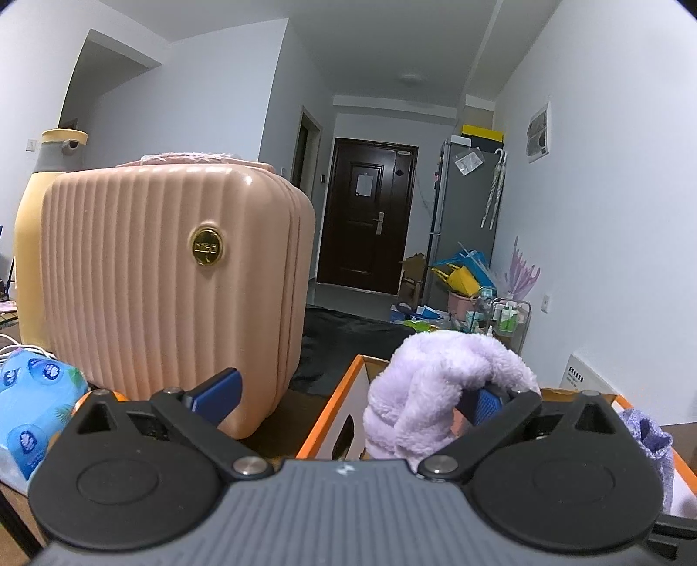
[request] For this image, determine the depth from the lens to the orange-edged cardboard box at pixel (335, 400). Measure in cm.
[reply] 23.8 cm
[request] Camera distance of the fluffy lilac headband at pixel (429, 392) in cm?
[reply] 10.9 cm
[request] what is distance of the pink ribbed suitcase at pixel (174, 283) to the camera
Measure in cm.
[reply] 21.8 cm
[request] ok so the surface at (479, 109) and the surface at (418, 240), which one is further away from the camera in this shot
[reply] the surface at (418, 240)
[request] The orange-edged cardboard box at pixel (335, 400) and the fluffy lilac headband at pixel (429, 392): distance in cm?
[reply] 14.3 cm
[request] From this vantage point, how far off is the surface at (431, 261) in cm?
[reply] 272.5 cm
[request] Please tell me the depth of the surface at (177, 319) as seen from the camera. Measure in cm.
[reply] 22.3 cm
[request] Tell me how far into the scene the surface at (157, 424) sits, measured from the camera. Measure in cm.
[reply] 8.0 cm
